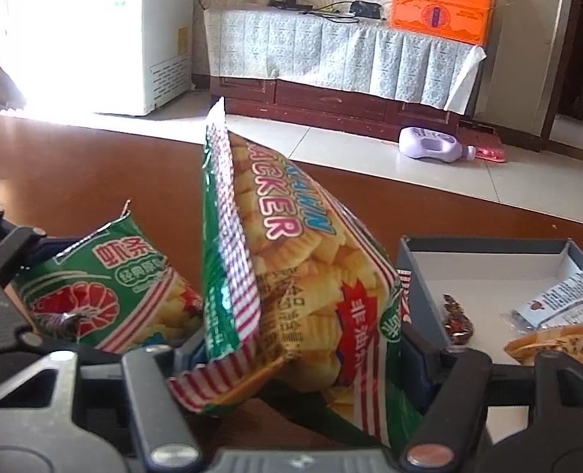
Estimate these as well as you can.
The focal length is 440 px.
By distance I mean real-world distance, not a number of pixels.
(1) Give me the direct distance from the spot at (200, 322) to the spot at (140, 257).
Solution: roughly 4.4cm
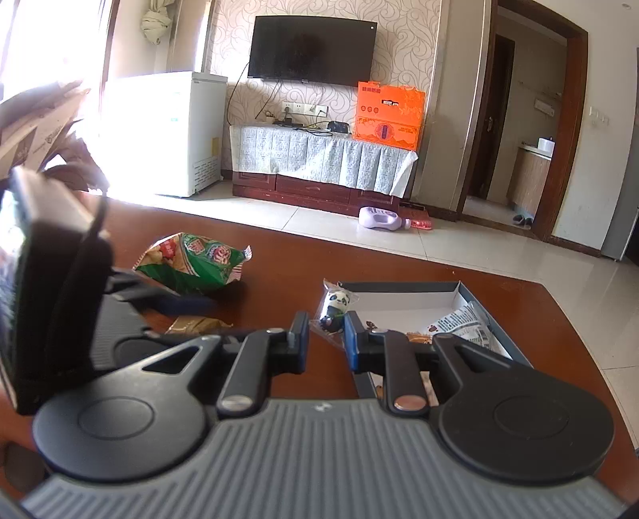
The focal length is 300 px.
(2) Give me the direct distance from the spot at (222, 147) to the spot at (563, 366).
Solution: roughly 249.0cm
